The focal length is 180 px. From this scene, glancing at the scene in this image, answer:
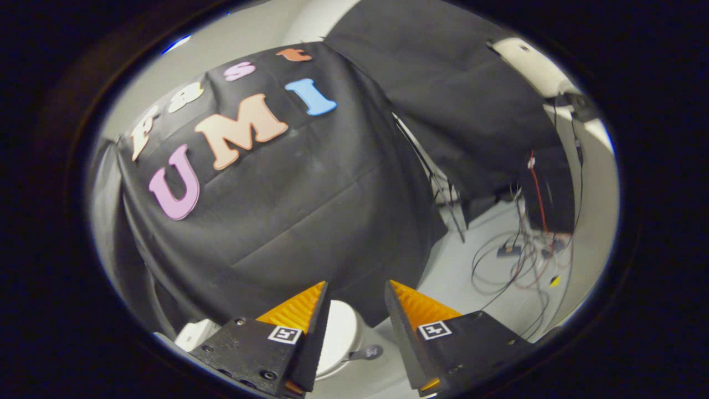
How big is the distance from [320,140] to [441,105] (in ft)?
1.82

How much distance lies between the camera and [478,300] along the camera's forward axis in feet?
1.13

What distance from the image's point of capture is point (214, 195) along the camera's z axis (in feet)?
1.66

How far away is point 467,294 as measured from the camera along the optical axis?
40.1 cm

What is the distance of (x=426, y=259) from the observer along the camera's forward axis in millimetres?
709

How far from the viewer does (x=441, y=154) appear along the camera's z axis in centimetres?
77.9

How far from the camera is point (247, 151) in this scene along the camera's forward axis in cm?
55.0

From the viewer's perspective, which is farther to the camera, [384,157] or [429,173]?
[429,173]

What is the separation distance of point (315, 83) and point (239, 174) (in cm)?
59.4

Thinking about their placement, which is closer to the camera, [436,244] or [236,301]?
[236,301]

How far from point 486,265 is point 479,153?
1.821 feet

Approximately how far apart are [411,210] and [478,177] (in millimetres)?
411

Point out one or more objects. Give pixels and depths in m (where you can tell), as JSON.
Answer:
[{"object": "toilet", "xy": [339, 332]}, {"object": "pale floor", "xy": [487, 299], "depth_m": 0.325}, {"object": "dark box", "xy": [545, 188]}, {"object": "black cloth wall", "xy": [310, 210], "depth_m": 0.601}]

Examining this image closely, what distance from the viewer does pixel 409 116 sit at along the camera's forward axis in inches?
30.01

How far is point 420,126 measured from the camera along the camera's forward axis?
765mm

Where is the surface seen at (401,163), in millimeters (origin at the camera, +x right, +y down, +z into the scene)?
(184, -199, 746)

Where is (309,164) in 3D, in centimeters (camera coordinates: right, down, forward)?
(-18.4, -16.5, 62.1)

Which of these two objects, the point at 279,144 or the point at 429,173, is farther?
the point at 429,173
